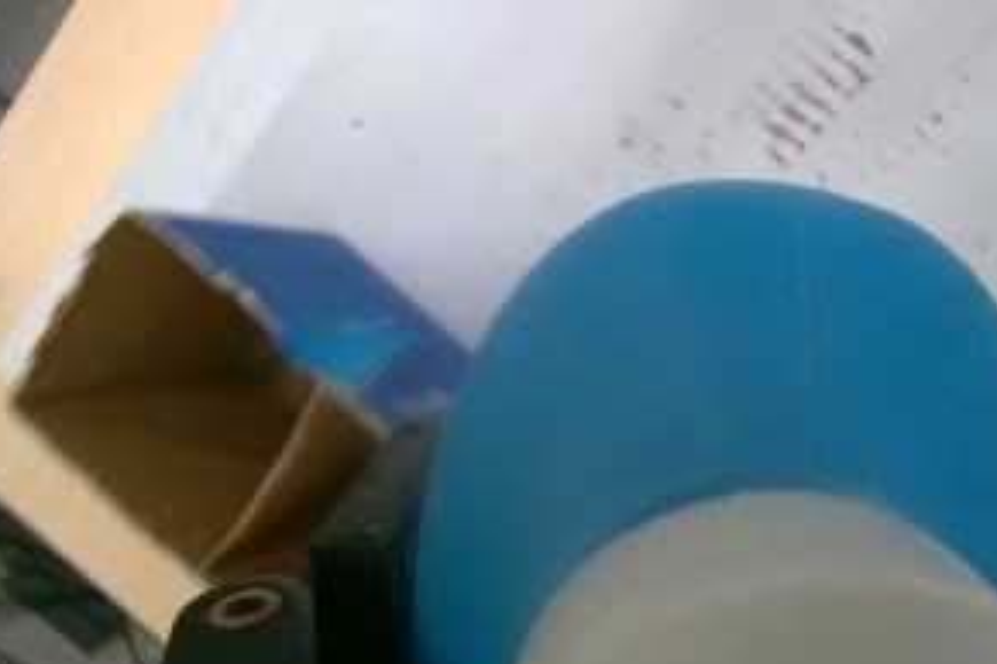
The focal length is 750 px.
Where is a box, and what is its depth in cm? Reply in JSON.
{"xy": [235, 359], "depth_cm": 42.7}
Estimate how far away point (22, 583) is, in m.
1.178
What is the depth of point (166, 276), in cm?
31.6
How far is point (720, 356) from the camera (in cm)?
8.0
